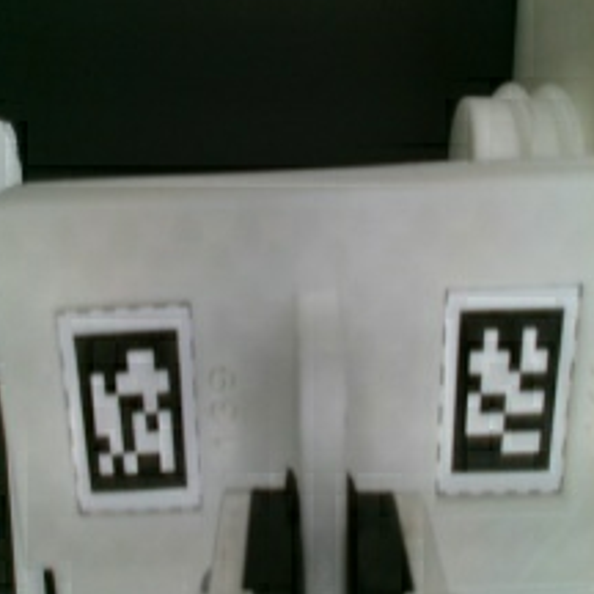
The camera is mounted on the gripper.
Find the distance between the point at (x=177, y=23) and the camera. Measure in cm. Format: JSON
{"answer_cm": 13.9}

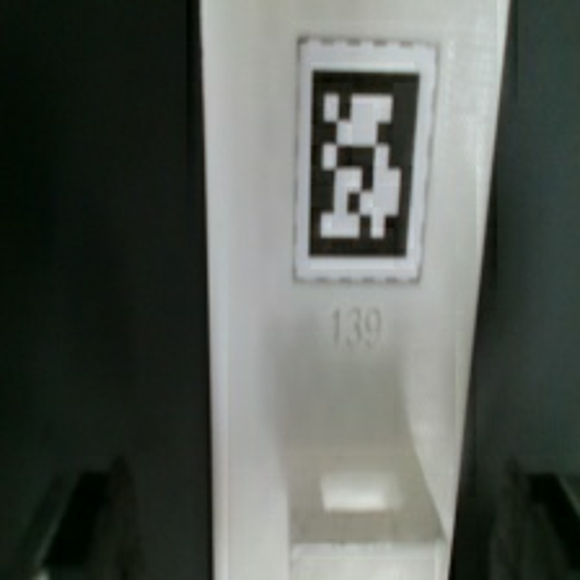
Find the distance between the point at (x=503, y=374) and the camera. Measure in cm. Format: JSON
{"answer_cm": 10.3}

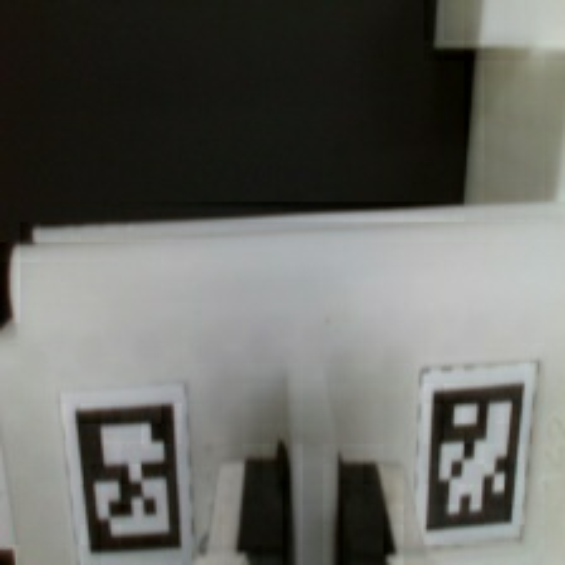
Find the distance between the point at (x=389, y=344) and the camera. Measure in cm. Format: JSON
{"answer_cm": 10.9}

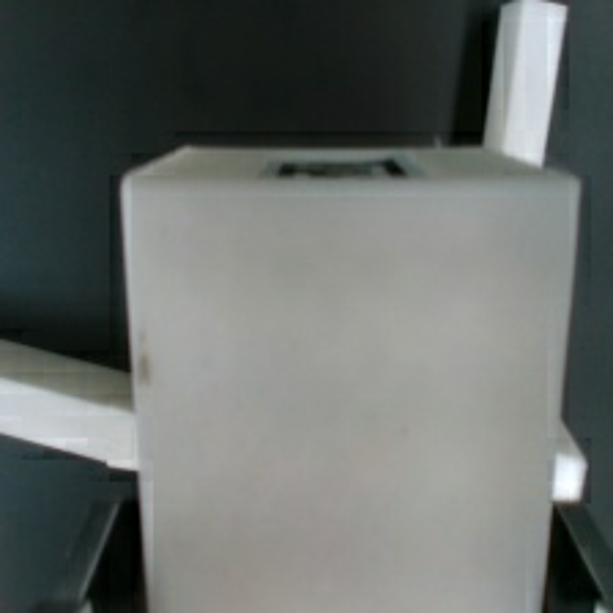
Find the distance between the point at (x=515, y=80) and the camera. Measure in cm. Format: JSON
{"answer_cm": 21.2}

